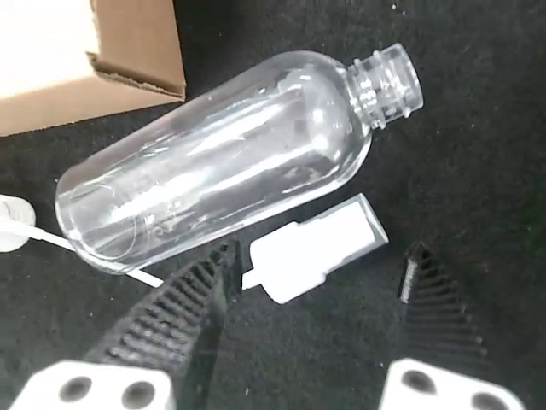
Is the bottle at (275, 138) small enough across to fit a 7.2 cm opening? Yes or no? -> yes
Find the depth of the bottle at (275, 138). Answer in centimeters. Answer in a sentence. -> The camera is 10.3 cm from the bottle at (275, 138).
The cardboard box at (82, 59) is how far from the camera in centimeters? Answer in a sentence. -> It's 10.0 cm away.
how long is the thing, the bottle at (275, 138)
Answer in centimeters. Tell me briefly. -> Somewhere around 11.1 cm.
